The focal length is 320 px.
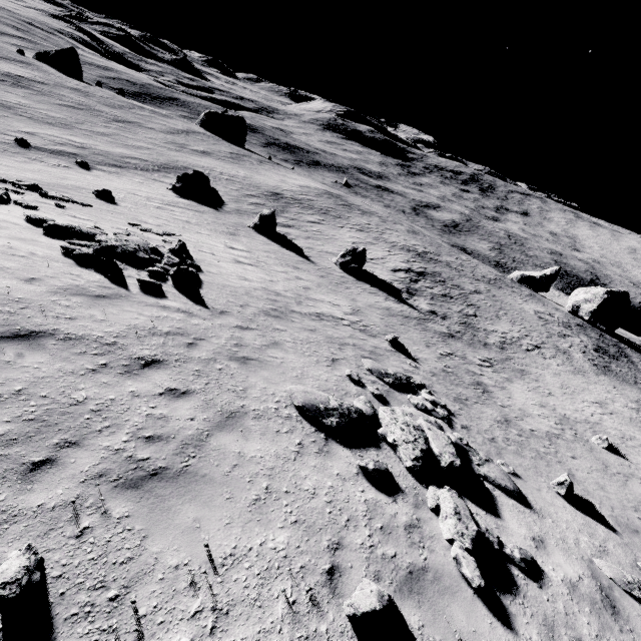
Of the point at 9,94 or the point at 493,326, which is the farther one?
the point at 9,94

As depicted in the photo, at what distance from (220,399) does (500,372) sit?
18.8m

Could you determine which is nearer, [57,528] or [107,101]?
[57,528]

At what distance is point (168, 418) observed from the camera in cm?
565

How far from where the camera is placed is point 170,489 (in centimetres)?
456

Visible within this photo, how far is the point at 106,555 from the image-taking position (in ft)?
11.9

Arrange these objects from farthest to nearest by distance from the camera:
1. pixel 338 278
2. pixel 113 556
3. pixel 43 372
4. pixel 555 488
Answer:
pixel 338 278, pixel 555 488, pixel 43 372, pixel 113 556

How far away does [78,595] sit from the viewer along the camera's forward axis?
128 inches

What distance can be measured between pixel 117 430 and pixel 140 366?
5.99ft

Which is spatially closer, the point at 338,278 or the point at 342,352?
the point at 342,352

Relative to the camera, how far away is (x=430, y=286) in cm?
3222

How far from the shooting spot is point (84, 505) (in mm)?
3965

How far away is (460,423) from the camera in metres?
11.2

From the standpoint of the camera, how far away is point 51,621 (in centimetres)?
302

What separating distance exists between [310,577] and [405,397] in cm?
751

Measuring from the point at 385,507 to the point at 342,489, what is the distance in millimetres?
866

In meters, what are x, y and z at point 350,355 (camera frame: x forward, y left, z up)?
(12.38, -1.14, -1.33)

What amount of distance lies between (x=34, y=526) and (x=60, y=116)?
209ft

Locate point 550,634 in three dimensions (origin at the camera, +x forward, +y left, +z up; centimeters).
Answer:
(495, -355, -485)

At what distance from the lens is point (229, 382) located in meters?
7.41

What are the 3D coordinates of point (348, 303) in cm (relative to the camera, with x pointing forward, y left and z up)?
(1973, -170, 102)

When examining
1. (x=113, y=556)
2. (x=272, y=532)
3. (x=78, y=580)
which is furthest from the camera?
(x=272, y=532)

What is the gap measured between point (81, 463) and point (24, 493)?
24.8 inches
